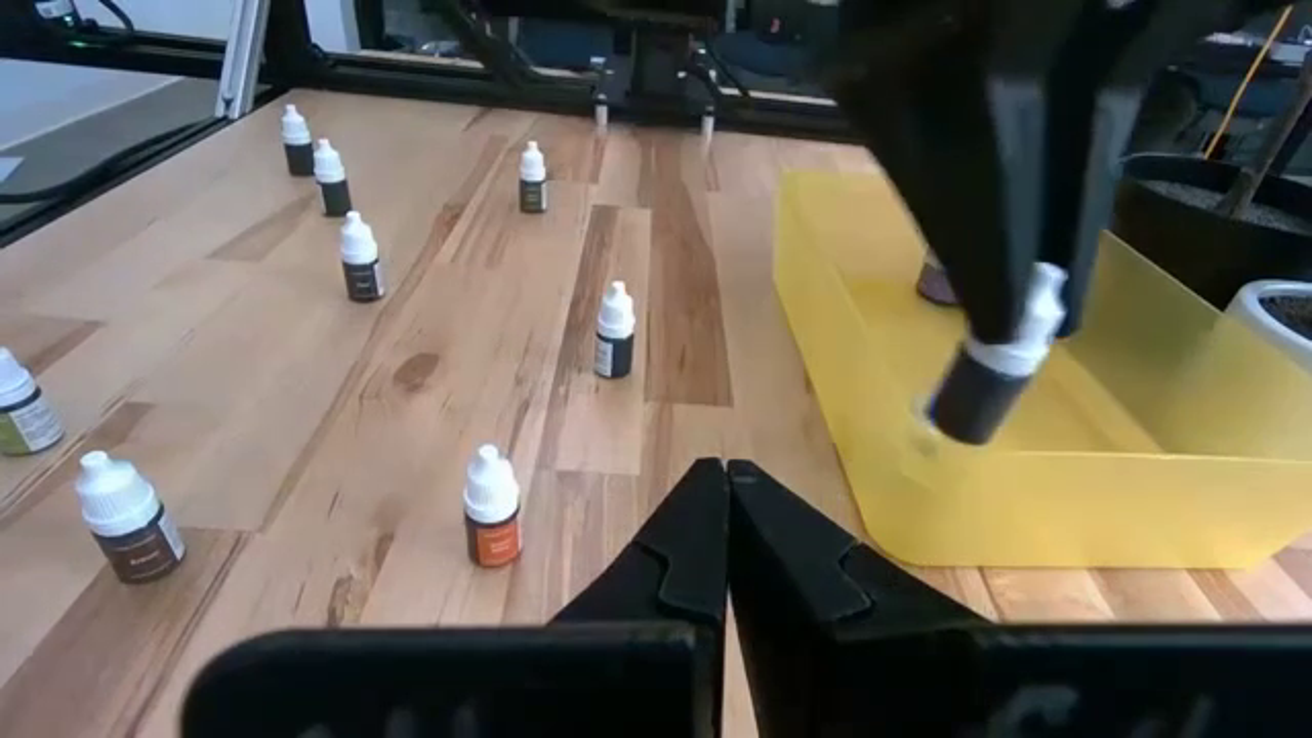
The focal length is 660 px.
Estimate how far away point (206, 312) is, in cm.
35.0
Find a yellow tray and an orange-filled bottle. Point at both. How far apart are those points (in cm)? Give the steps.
Yellow tray: pixel (1140, 470), depth ≈ 22.7 cm
Orange-filled bottle: pixel (495, 540), depth ≈ 23.2 cm
Gap in the image plane ≈ 22.5 cm
Depth gap = 23.2 - 22.7 = 0.5 cm
Distance = √(gap in the image plane² + depth gap²) = √(22.5² + 0.5²) = 22.5 cm
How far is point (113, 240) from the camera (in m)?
0.399
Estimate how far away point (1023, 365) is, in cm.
15.7
